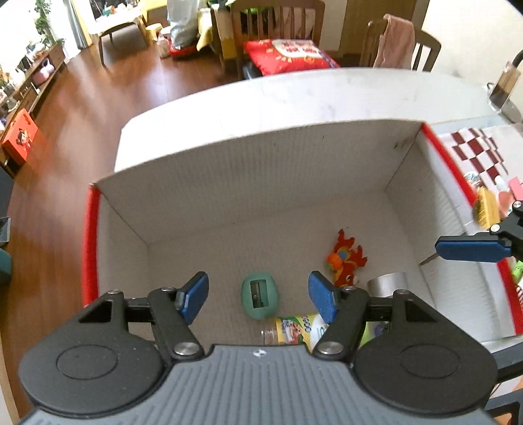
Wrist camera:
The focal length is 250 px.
Let's figure out how wide the small teal sharpener is. No need to be exact.
Answer:
I'd estimate 3 cm.
How much distance separates the camera from the small teal sharpener? No need to be exact.
Answer:
19 cm or so.
How far does the camera sit from the box located at (238,207)? No need to be exact.
Answer:
22 cm, roughly.
